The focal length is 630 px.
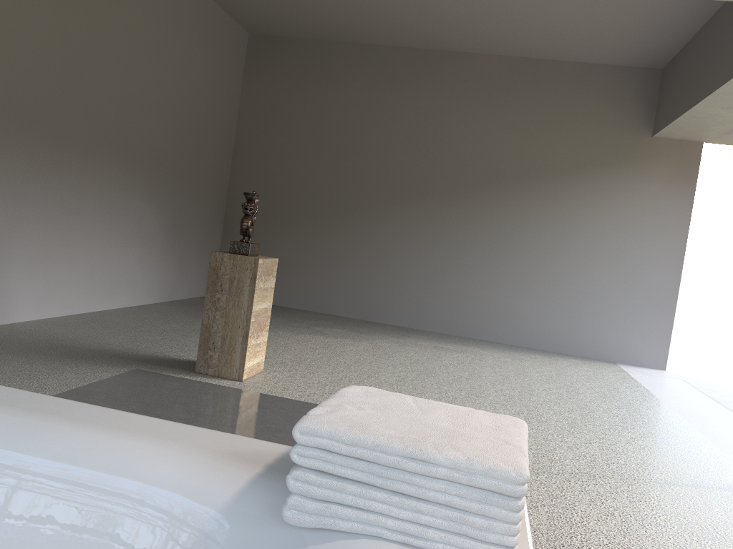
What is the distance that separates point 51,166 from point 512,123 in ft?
14.5

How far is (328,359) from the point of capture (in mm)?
4507

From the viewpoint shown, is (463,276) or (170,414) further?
(463,276)

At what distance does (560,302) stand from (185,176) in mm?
4017

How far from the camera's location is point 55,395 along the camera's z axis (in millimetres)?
2827

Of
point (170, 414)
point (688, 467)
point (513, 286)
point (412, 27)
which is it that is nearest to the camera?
point (170, 414)

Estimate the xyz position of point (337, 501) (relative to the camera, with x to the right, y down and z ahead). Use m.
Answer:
(-0.04, 0.31, 0.84)

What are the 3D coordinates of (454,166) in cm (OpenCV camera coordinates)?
(94, -108, 678)

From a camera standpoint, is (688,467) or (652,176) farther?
(652,176)

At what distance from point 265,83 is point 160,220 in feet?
7.23

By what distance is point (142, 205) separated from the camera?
5.56 metres

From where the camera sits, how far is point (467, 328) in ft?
22.2

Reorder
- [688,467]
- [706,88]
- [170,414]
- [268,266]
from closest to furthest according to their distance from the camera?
1. [170,414]
2. [688,467]
3. [268,266]
4. [706,88]

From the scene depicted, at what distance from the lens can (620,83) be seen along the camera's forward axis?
6446 mm

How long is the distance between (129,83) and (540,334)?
4.58 m

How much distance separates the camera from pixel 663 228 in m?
6.39

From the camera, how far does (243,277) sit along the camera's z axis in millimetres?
3528

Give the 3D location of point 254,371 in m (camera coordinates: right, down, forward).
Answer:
(-0.65, 0.60, 3.71)

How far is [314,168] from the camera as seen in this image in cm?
707

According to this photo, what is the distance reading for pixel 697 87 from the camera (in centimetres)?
507

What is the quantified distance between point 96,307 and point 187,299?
5.05 feet

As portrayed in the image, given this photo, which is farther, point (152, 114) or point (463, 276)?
point (463, 276)

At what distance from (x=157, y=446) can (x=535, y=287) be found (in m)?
5.98
